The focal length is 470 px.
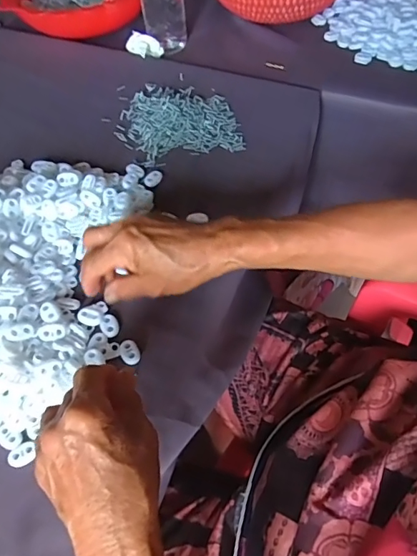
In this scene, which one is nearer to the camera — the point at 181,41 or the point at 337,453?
the point at 337,453

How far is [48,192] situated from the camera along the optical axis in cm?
49.0

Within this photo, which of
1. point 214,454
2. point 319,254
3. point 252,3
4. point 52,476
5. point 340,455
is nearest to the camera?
point 52,476

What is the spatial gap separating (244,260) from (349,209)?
97mm

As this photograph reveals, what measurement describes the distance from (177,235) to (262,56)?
0.41 meters

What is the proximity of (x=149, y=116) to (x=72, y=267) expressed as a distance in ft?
0.76

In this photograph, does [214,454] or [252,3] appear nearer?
[252,3]

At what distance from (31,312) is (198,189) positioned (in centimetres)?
21.6

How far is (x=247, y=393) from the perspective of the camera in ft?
1.73

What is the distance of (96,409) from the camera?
0.904ft

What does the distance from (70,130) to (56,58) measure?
6.88 inches

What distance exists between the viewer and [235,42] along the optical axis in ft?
2.27

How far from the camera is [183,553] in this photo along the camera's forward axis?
1.376ft

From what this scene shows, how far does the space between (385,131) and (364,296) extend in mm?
263

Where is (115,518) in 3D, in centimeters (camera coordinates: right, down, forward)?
(-4.9, 12.8, 25.4)

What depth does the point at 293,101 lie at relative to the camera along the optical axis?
607 millimetres

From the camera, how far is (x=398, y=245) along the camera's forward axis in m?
0.37

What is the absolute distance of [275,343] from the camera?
0.53 m

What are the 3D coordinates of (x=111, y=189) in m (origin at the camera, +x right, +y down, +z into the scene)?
(-0.101, -0.094, 0.505)

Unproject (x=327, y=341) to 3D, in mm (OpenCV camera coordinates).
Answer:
(130, 69, 506)

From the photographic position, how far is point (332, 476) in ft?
1.06

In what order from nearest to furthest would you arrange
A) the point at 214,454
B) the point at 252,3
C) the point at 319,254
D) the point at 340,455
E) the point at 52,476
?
the point at 52,476
the point at 340,455
the point at 319,254
the point at 252,3
the point at 214,454
